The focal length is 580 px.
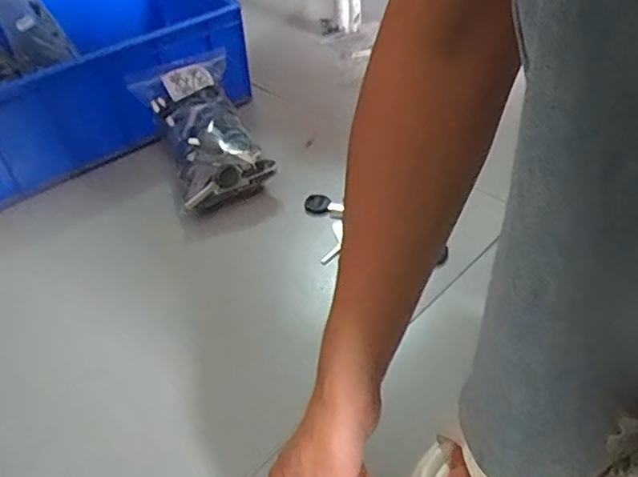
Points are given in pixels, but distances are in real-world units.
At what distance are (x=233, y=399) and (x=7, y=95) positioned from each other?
419 mm

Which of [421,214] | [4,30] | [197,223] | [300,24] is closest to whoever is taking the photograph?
[421,214]

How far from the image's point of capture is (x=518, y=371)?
0.802ft

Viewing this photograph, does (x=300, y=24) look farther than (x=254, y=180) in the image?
Yes

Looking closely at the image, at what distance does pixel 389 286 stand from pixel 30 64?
0.731m

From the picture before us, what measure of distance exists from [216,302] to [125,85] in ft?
0.947

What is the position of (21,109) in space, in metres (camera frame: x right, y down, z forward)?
(-0.337, -0.147, 0.661)

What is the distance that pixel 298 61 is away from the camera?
932mm

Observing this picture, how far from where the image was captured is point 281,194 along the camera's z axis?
67.4cm

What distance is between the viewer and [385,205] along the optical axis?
0.319m

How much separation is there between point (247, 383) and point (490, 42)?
0.505 metres

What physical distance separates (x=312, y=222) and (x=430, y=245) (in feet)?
1.084

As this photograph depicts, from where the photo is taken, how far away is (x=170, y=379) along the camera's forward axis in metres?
0.660

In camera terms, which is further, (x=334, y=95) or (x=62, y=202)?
(x=334, y=95)

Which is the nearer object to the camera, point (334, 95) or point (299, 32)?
point (334, 95)

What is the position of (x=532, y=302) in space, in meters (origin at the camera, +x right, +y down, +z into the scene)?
(0.082, 0.024, 0.224)

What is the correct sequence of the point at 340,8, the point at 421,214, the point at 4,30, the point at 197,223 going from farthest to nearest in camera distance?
the point at 340,8 → the point at 4,30 → the point at 197,223 → the point at 421,214

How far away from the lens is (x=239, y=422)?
26.46 inches

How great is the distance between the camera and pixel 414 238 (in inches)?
13.02

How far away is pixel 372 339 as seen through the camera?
0.347 meters

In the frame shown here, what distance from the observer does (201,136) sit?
0.659 meters

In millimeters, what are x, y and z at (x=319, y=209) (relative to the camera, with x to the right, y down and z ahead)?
(0, -33, 662)

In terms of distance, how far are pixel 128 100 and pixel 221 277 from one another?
0.258 meters
